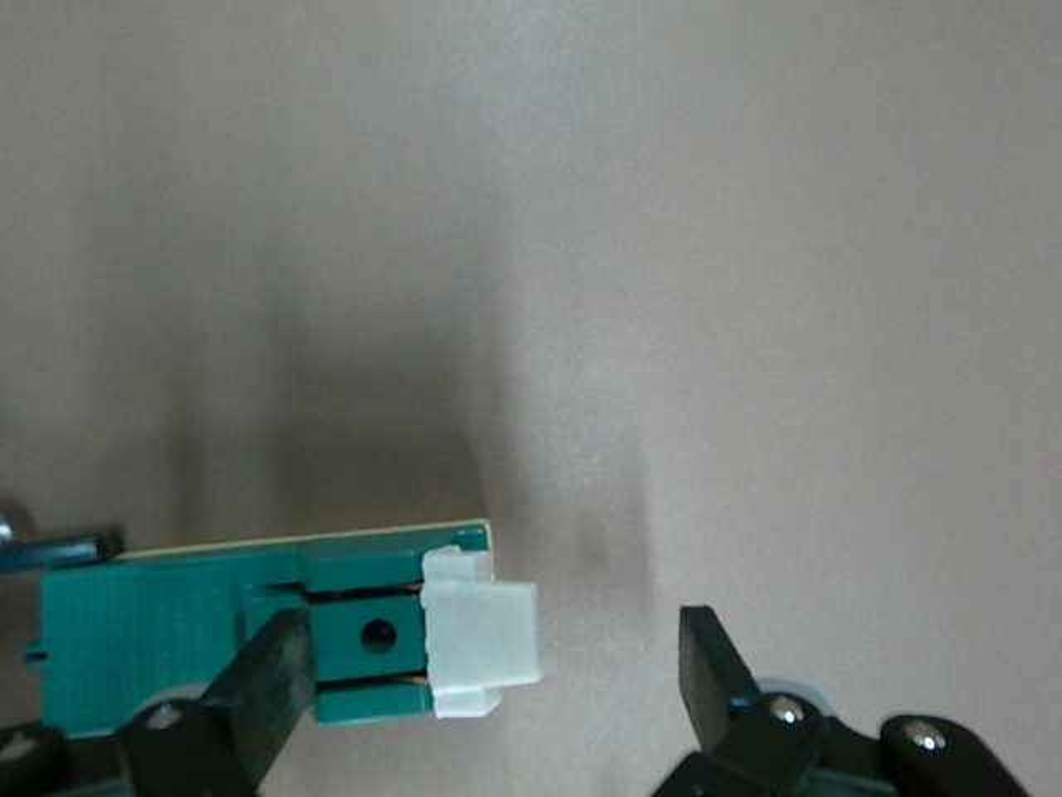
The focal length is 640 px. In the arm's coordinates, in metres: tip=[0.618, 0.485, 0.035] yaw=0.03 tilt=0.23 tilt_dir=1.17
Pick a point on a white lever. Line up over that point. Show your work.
White lever: at (480, 638)
Where the gripper would land: (493, 634)
Error right in the image ≈ -0.004 m
Error up in the image ≈ 0.003 m
Image right, in the arm's axes = (cos(yaw), sin(yaw)) = (cos(0.03), sin(0.03)) = (1.000, 0.030)
Image up, in the arm's axes = (-sin(yaw), cos(yaw)) = (-0.030, 1.000)
Move = error right × image right + error up × image up = -0.004 × (1.000, 0.030) + 0.003 × (-0.030, 1.000) = (-0.004, 0.003) m
New position = tip + move = (0.618, 0.485) + (-0.004, 0.003) = (0.614, 0.488) m
Distance to move = √((-0.004)² + 0.003²) = 0.005 m
Lined up to begin with (within 0.02 m)? 0.005 < 0.02, so yes
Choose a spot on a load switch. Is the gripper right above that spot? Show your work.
Load switch: at (201, 615)
Where the gripper would land: (493, 634)
Error right in the image ≈ -0.077 m
Error up in the image ≈ 0.005 m
Image right, in the arm's axes = (cos(yaw), sin(yaw)) = (cos(0.03), sin(0.03)) = (1.000, 0.030)
Image up, in the arm's axes = (-sin(yaw), cos(yaw)) = (-0.030, 1.000)
Move = error right × image right + error up × image up = -0.077 × (1.000, 0.030) + 0.005 × (-0.030, 1.000) = (-0.077, 0.003) m
New position = tip + move = (0.618, 0.485) + (-0.077, 0.003) = (0.541, 0.488) m
Distance to move = √((-0.077)² + 0.003²) = 0.077 m
Lined up (within 0.02 m)? 0.077 ≥ 0.02, so no
